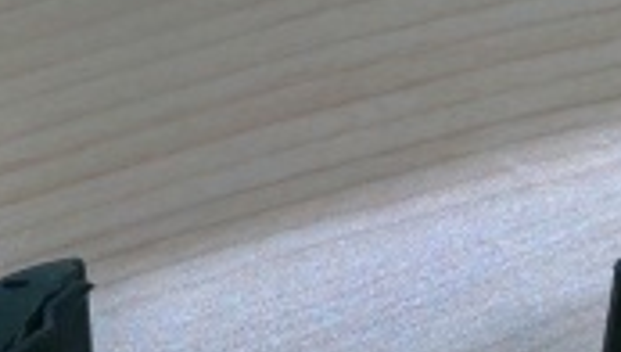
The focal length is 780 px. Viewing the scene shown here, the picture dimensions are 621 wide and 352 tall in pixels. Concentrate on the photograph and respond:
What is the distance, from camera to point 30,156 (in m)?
0.126

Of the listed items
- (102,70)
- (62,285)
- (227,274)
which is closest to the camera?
(62,285)

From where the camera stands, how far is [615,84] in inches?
5.52

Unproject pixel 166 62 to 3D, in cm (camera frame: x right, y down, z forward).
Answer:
(-2.5, -2.0, 13.9)

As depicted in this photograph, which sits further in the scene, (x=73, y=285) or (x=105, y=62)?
(x=105, y=62)

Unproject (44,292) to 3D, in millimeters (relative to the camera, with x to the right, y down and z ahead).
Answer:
(-28, 12, 80)

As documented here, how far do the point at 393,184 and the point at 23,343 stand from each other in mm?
69

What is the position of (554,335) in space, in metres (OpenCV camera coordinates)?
(0.035, 0.023, 0.111)

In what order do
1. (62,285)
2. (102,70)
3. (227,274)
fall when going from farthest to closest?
1. (102,70)
2. (227,274)
3. (62,285)

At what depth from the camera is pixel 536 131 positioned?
133 mm

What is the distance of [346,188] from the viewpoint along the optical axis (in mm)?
125

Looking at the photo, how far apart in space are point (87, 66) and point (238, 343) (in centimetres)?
5.9

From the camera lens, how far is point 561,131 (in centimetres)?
13.4

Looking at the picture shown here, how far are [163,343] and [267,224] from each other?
25mm

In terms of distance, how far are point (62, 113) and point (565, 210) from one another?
0.083 m

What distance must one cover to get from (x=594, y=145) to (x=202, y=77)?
0.067m

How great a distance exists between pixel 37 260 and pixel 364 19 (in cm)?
7.3

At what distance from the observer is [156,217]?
4.73 inches

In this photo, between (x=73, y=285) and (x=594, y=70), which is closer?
(x=73, y=285)

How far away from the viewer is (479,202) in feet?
0.408

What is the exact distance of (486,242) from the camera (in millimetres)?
120

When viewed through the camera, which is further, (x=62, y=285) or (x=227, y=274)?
(x=227, y=274)

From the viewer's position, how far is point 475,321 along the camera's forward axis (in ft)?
0.367
